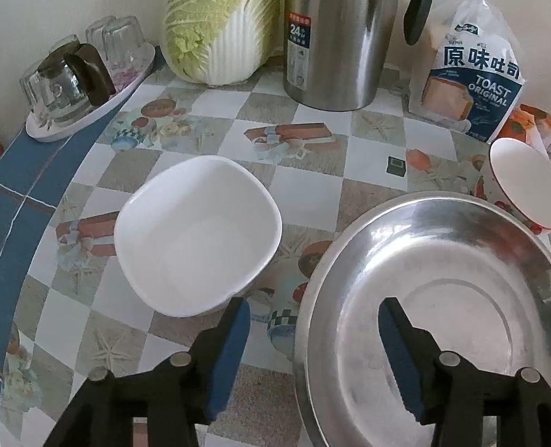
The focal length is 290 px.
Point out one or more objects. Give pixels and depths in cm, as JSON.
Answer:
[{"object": "square white bowl", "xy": [198, 236], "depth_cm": 24.6}, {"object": "steel thermos jug", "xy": [342, 9], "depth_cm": 22.6}, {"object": "toast bag", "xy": [479, 75], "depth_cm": 23.0}, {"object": "napa cabbage", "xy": [224, 9], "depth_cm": 24.1}, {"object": "wide steel plate", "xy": [451, 278], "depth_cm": 19.0}]

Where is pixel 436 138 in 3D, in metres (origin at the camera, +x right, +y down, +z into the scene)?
(0.193, -0.107, 0.304)

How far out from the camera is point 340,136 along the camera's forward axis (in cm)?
30.4

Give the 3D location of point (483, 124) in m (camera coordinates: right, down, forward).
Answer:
(0.257, -0.128, 0.280)

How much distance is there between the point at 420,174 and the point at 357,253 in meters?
0.154

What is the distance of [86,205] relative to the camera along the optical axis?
10.69 inches

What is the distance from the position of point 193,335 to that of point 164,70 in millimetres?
400

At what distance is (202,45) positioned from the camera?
0.278m

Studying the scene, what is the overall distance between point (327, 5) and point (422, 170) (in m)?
0.202

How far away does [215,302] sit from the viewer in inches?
6.21

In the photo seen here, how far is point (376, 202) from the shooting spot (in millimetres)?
259

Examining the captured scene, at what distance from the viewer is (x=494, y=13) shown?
192 mm

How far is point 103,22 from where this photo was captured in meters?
0.366

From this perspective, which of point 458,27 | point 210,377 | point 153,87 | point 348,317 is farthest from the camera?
point 153,87

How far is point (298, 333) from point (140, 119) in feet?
1.088

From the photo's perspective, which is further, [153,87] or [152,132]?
[153,87]

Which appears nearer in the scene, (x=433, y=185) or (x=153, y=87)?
(x=433, y=185)

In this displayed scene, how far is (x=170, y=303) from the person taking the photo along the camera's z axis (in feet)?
0.535
